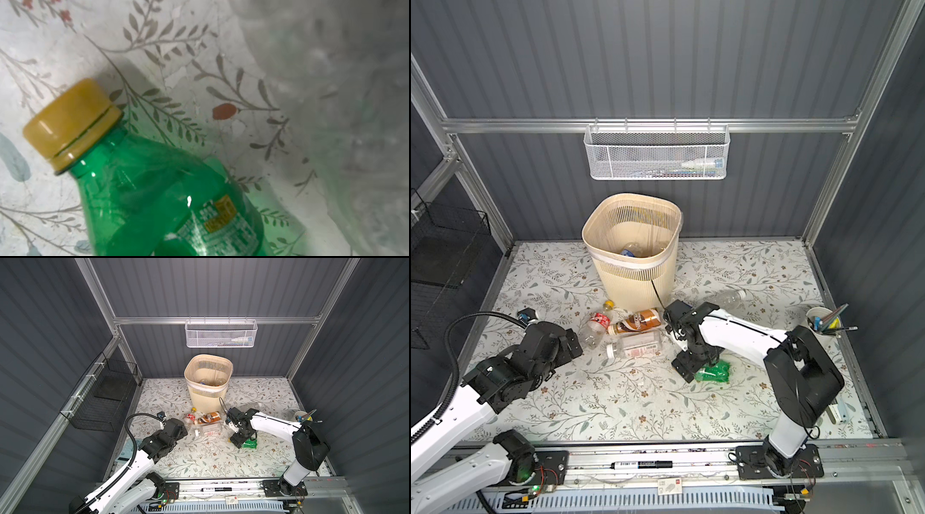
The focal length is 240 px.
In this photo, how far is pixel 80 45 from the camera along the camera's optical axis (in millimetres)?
89

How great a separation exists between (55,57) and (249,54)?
77 mm

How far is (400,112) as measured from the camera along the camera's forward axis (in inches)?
4.93

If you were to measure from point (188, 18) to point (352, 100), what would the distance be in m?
0.081

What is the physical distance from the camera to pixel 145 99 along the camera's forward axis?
101 mm

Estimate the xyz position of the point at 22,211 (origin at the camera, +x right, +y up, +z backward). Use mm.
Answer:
(-93, -40, -112)

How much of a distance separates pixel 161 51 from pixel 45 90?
0.162ft

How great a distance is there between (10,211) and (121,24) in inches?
4.06

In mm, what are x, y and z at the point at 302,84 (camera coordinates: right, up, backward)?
(41, 17, -111)

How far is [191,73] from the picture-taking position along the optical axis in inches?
3.96

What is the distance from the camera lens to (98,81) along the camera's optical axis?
95 mm

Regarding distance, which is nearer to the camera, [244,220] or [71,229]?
[244,220]

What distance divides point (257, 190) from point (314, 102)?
0.048 metres

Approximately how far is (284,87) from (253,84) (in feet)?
0.045

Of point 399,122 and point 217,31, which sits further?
point 399,122

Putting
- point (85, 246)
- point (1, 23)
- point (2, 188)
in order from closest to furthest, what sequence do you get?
point (1, 23) → point (2, 188) → point (85, 246)

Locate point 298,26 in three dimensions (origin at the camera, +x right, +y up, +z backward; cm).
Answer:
(3.6, 3.7, -10.1)

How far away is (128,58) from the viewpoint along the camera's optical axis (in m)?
0.094

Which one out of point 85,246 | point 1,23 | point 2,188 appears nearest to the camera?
point 1,23

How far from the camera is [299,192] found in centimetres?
13.5

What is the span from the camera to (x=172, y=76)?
10.0 centimetres

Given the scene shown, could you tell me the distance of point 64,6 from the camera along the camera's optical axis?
0.273ft

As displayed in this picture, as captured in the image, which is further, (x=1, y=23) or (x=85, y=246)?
(x=85, y=246)
